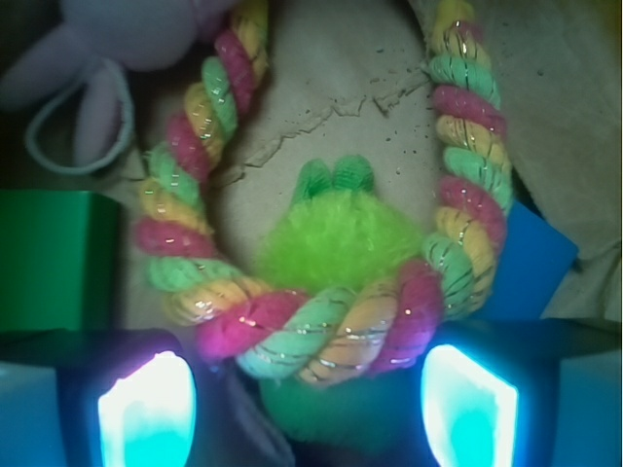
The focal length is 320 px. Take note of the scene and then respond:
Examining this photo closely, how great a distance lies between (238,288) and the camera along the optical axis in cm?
7.1

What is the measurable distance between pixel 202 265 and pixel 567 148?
12.3cm

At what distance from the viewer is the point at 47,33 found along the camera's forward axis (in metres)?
0.082

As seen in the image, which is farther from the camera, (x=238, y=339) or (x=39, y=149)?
(x=39, y=149)

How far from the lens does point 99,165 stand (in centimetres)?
10.0

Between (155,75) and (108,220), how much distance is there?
52mm

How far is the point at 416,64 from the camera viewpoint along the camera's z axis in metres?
0.112

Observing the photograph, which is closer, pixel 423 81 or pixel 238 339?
pixel 238 339

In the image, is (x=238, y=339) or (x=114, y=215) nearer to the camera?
(x=238, y=339)

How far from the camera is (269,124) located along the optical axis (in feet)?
0.361

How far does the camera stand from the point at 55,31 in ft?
0.270

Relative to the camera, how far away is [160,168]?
8.9 centimetres

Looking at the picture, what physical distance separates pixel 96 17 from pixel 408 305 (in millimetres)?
108

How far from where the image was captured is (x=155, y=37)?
90mm

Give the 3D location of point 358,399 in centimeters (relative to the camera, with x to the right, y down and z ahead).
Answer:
(1.6, 4.1, 7.9)

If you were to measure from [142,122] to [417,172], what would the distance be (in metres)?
0.093

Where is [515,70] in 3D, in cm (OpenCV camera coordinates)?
(7.7, -5.9, 10.5)

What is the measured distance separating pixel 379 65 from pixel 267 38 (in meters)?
0.040

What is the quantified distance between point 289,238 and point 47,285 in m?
0.071

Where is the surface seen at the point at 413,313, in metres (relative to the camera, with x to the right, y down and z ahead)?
(0.024, 0.015, 0.064)

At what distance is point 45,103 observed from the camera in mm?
100
